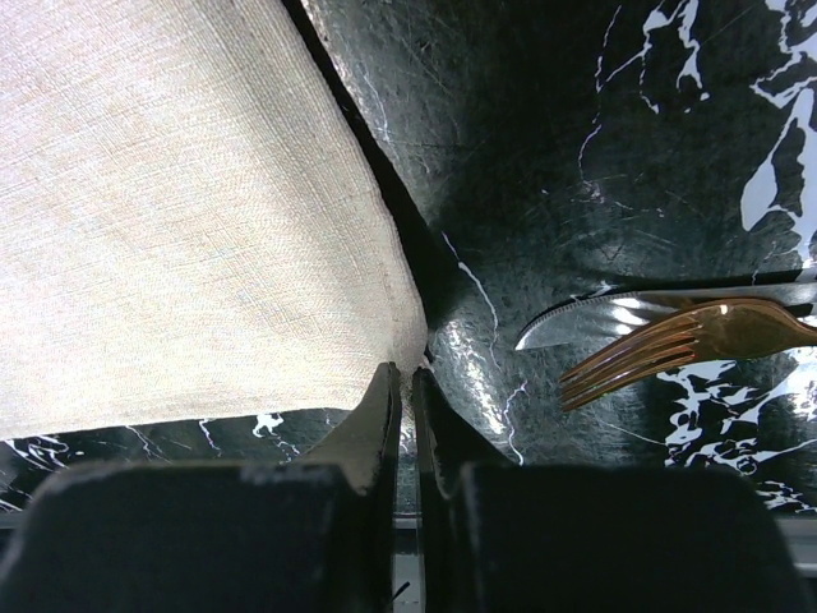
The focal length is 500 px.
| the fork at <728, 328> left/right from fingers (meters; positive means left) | -0.083 |
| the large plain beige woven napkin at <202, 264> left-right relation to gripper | left |
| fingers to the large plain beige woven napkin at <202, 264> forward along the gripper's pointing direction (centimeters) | 2.7 |
